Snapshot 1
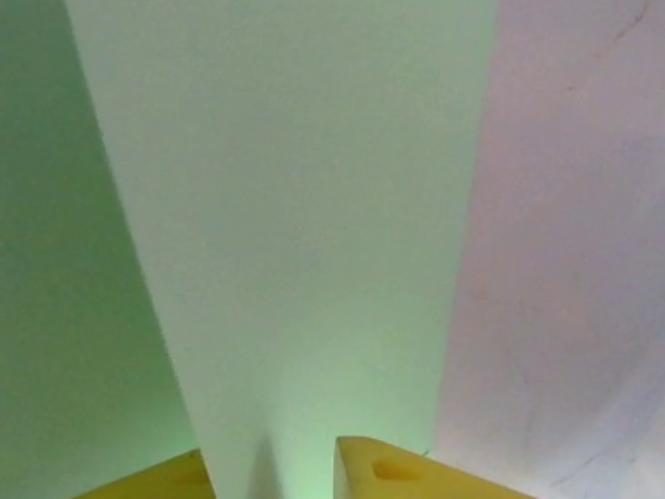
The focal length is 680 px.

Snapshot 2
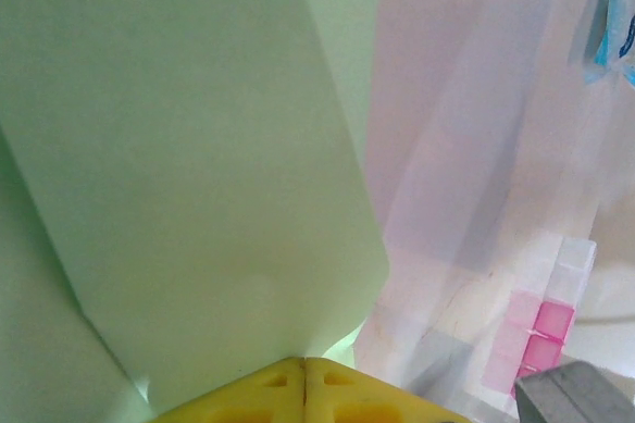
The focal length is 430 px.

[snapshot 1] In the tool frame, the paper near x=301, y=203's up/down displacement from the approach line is 27mm up.
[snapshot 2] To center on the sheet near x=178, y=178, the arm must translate left.
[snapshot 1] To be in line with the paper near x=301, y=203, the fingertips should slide 1mm right.
